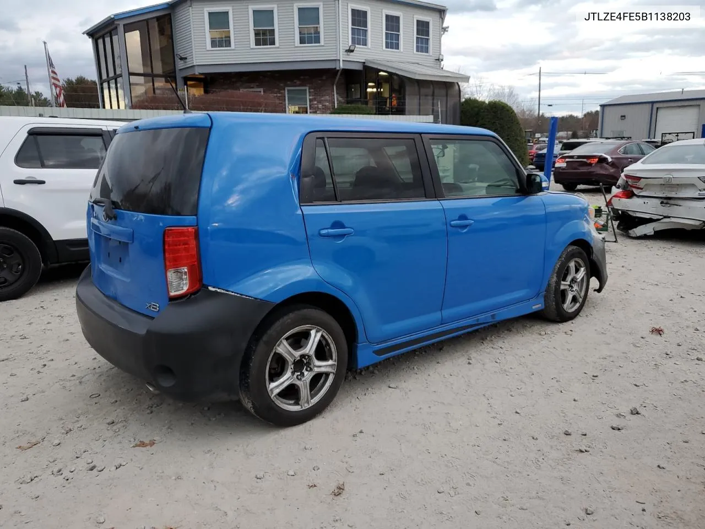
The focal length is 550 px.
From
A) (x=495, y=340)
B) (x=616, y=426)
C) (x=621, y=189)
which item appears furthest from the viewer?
(x=621, y=189)

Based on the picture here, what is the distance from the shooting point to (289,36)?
76.5ft

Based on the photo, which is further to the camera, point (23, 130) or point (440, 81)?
point (440, 81)

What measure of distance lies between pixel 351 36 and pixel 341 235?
881 inches

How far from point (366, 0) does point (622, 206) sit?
18.3m

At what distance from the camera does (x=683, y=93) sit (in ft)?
139

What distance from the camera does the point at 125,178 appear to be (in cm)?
320

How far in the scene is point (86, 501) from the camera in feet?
8.73

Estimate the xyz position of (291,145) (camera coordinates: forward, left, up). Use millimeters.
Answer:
(3162, 354, 688)

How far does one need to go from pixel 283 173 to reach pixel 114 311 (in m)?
1.28

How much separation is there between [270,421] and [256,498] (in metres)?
0.56

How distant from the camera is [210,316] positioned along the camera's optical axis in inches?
111

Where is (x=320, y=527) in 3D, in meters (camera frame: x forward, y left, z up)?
(2.48, 0.15, -1.19)

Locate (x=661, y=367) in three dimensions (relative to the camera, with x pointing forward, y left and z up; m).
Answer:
(4.14, -2.34, -0.78)

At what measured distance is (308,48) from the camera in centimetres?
2327

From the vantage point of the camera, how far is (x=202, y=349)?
283 centimetres

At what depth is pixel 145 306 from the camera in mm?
3020

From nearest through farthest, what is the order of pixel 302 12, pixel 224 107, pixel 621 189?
pixel 621 189 → pixel 224 107 → pixel 302 12

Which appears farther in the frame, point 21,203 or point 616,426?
point 21,203

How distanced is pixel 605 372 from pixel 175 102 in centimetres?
1637

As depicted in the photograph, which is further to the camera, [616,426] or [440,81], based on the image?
[440,81]

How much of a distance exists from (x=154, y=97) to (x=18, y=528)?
61.1ft

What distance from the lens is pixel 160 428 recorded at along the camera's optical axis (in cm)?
332
